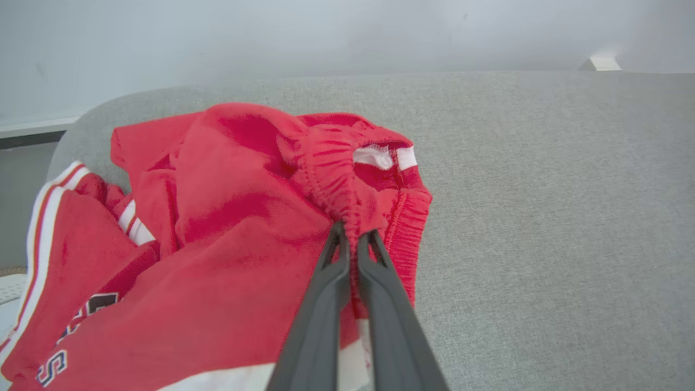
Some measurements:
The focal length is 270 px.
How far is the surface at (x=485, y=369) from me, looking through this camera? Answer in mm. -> 178 mm
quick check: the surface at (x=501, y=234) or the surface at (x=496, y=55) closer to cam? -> the surface at (x=501, y=234)
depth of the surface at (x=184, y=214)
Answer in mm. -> 155 mm
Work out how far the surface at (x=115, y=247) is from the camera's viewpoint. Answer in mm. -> 167 mm
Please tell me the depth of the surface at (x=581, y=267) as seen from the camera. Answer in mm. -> 213 mm
